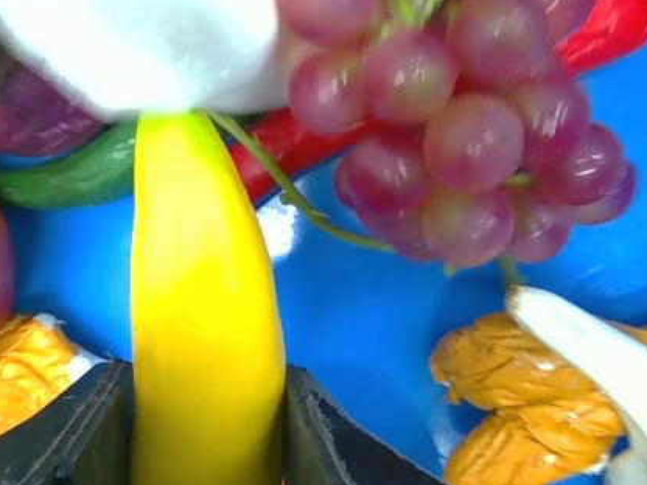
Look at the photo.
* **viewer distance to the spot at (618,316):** 20.1 centimetres
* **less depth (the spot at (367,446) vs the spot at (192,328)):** the spot at (367,446)
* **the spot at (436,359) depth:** 19.5 centimetres
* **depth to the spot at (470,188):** 13.9 centimetres
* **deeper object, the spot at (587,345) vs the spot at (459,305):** the spot at (459,305)
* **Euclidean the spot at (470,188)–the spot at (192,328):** 6.1 centimetres
